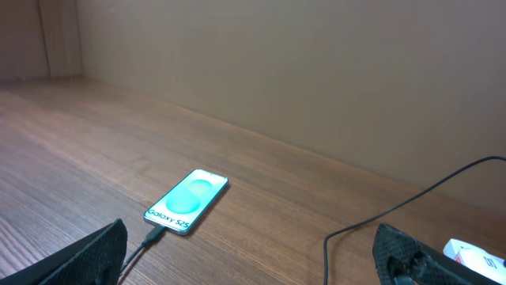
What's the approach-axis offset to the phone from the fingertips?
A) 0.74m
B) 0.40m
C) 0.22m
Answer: C
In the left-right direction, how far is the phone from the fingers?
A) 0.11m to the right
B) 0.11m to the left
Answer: B
